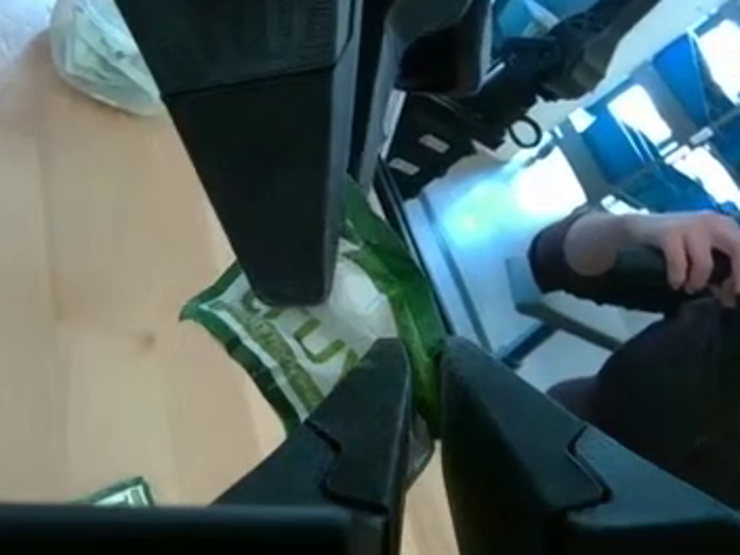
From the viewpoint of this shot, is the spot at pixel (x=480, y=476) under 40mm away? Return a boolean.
false
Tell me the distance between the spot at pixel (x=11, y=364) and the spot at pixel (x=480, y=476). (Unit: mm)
The estimated distance from the spot at pixel (x=480, y=476) to the spot at pixel (x=11, y=364) is 229mm.
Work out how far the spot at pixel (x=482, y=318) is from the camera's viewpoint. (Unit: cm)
The spot at pixel (x=482, y=318) is at a depth of 266.2cm.
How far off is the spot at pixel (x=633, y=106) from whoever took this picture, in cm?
The estimated depth of the spot at pixel (x=633, y=106) from the camera is 365.1cm.
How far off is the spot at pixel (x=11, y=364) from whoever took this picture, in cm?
From the lens, the spot at pixel (x=11, y=364) is about 25.3cm away.
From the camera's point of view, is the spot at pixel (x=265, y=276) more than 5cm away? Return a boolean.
true
